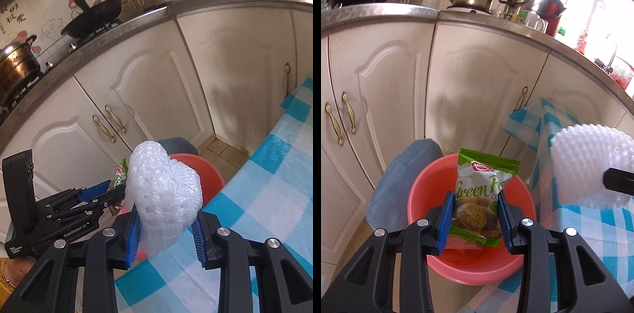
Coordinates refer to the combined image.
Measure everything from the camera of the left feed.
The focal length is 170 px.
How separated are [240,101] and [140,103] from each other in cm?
37.5

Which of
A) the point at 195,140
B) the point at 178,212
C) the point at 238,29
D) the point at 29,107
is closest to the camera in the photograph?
the point at 178,212

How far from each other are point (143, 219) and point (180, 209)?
0.95 inches

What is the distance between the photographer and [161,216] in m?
0.095

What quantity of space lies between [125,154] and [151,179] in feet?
1.863

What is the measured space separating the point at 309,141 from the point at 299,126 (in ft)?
0.104

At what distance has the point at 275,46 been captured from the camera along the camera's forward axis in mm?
273

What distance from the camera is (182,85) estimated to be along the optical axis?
63.8cm

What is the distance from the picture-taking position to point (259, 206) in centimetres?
14.8

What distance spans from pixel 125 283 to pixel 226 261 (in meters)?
0.159

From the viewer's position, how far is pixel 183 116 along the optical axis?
0.723 m

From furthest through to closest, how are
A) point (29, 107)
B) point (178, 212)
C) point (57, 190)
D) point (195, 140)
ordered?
point (195, 140) > point (57, 190) > point (29, 107) > point (178, 212)

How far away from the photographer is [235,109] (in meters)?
0.607

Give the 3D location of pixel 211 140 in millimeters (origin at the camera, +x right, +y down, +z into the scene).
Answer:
(314, -91, 919)

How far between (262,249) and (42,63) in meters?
1.096

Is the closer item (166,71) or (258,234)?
(258,234)

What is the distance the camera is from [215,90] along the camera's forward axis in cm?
61.9

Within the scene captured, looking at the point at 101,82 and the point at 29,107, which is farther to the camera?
the point at 101,82

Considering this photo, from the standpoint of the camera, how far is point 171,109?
67.1 cm

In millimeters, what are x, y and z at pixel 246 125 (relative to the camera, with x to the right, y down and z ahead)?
(370, -131, 614)

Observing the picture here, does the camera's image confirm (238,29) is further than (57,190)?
No

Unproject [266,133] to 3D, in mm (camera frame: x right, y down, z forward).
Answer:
(420, -90, 535)

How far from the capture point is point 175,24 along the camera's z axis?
47.8 centimetres
